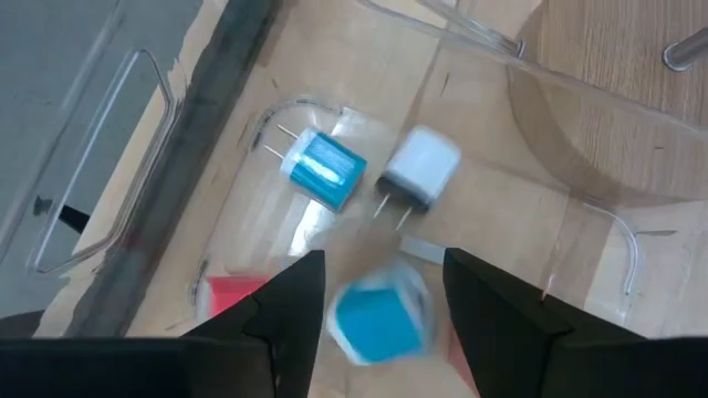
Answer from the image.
> Tell me the distance from the viewpoint to the surface at (583,143). Report lengths in centimeters.
approximately 17.3cm
> The surface at (582,85) from the surface at (583,143), distance, in centimeters?
approximately 2.9cm
> How far back from the lens is the surface at (482,76), in centimeters?
approximately 21.1cm
